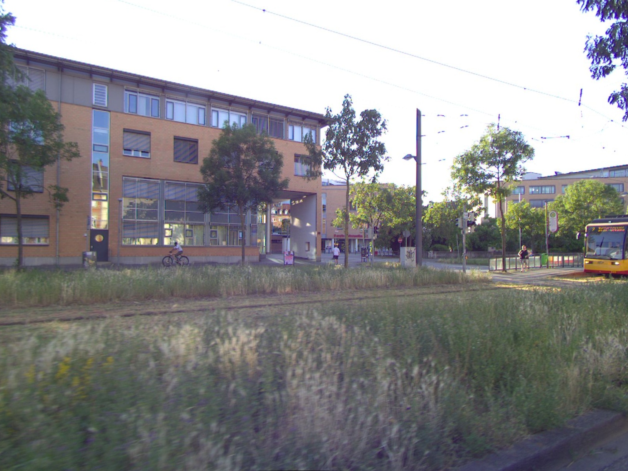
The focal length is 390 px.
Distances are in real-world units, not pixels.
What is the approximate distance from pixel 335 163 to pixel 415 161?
4.94 m

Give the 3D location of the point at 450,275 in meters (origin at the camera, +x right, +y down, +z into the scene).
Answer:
(6.05, 1.72, 17.38)

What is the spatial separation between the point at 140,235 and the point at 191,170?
657cm

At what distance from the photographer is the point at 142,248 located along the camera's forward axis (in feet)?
97.3

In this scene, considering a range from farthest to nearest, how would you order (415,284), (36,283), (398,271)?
1. (398,271)
2. (415,284)
3. (36,283)

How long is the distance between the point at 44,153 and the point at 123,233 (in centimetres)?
766

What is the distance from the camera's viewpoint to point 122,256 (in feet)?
94.8

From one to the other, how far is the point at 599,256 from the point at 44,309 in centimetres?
2510

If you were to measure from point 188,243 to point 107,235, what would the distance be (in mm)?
6060

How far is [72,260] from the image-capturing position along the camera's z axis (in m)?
27.1

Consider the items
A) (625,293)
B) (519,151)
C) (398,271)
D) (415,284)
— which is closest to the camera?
(625,293)

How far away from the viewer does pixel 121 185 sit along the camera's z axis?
95.1 ft

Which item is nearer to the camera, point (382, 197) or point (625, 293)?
point (625, 293)

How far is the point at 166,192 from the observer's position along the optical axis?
101 feet

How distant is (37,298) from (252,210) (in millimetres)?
20543

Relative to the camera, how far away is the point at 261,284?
12391mm

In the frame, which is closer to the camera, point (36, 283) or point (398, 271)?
point (36, 283)

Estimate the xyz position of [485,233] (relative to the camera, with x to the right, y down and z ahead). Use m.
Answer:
(28.48, -0.35, 65.30)

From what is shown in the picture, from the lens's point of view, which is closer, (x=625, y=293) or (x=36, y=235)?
(x=625, y=293)

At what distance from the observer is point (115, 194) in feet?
94.1

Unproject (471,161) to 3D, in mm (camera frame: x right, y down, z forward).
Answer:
(9776, -4443, 24389)

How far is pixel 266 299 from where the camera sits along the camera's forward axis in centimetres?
1080

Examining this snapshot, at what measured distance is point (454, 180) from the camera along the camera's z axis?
2435 cm
